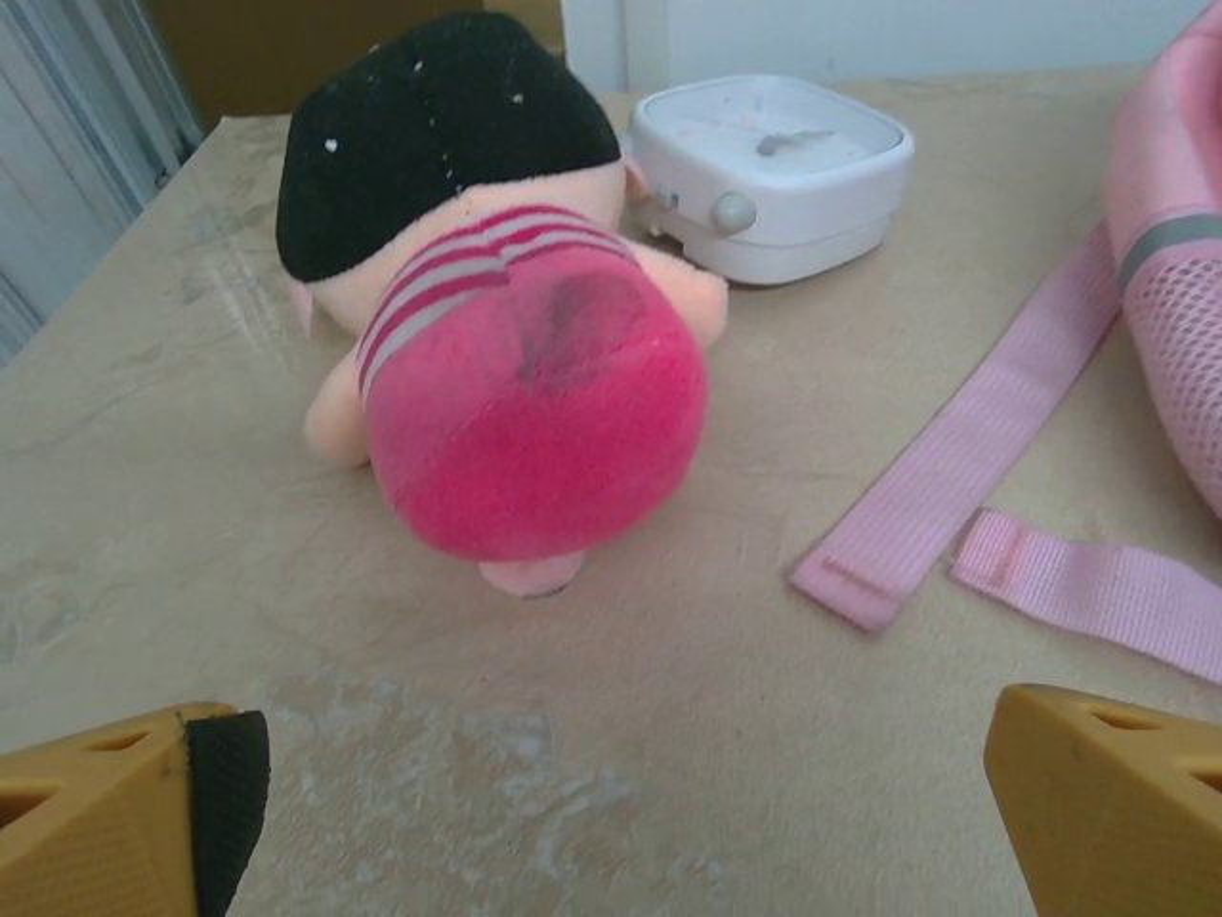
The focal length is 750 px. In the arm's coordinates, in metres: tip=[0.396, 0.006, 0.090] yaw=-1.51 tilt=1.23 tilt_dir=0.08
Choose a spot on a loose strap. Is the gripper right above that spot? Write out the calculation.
Loose strap: at (955, 461)
Going straight down, the gripper lands at: (645, 897)
Offset right in the image ≈ 0.089 m
Offset up in the image ≈ 0.104 m
Image right, in the arm's axes = (cos(yaw), sin(yaw)) = (cos(-1.51), sin(-1.51)) = (0.061, -0.998)
Image up, in the arm's axes = (-sin(yaw), cos(yaw)) = (0.998, 0.061)
Move = offset right × image right + offset up × image up = 0.089 × (0.061, -0.998) + 0.104 × (0.998, 0.061) = (0.109, -0.082) m
New position = tip + move = (0.396, 0.006) + (0.109, -0.082) = (0.505, -0.076) m
Distance to move = √(0.109² + (-0.082)²) = 0.136 m
Lined up (within 0.02 m)? 0.136 ≥ 0.02, so no
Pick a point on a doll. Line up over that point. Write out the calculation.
Doll: at (506, 365)
Going straight down, the gripper lands at: (645, 897)
Offset right in the image ≈ -0.023 m
Offset up in the image ≈ 0.080 m
Image right, in the arm's axes = (cos(yaw), sin(yaw)) = (cos(-1.51), sin(-1.51)) = (0.061, -0.998)
Image up, in the arm's axes = (-sin(yaw), cos(yaw)) = (0.998, 0.061)
Move = offset right × image right + offset up × image up = -0.023 × (0.061, -0.998) + 0.080 × (0.998, 0.061) = (0.078, 0.028) m
New position = tip + move = (0.396, 0.006) + (0.078, 0.028) = (0.474, 0.034) m
Distance to move = √(0.078² + 0.028²) = 0.083 m
Lined up before moving (within 0.02 m)? 0.083 ≥ 0.02, so no
